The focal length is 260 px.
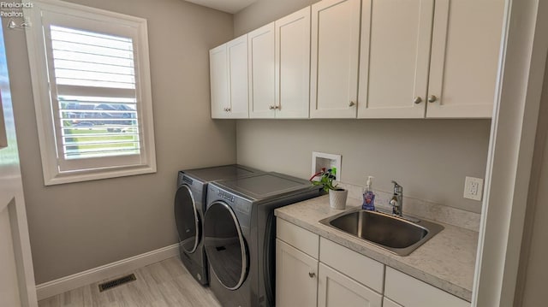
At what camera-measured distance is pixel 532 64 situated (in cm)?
37

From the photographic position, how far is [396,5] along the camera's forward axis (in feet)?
3.96

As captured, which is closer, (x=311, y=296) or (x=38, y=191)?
(x=311, y=296)

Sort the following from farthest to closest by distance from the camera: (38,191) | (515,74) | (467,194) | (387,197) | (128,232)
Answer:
(128,232), (38,191), (387,197), (467,194), (515,74)

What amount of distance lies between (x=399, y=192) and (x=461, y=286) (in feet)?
2.24

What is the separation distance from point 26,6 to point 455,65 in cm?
271

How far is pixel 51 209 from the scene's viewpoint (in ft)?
6.72

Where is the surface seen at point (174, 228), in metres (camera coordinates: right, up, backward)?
(-1.05, -0.79, -2.68)

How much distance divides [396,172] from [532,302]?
1267mm

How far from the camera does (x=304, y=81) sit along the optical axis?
1694 millimetres

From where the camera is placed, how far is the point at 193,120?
8.79 ft

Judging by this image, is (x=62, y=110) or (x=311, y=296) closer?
(x=311, y=296)

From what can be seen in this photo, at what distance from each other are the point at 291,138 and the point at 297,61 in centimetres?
74

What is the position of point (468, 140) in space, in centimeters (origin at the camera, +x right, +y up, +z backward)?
(99, 7, -130)

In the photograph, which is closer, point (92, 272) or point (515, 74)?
point (515, 74)

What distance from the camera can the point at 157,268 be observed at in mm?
2477

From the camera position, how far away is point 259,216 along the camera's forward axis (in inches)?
61.2

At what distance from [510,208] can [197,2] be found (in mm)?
2875

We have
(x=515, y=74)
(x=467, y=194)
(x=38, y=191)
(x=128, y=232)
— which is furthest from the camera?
(x=128, y=232)

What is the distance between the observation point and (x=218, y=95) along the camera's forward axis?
260cm

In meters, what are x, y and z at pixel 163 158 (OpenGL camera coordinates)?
(-1.09, -0.05, -2.53)

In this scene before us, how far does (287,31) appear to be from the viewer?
5.82 ft

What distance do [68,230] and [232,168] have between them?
1.49 metres
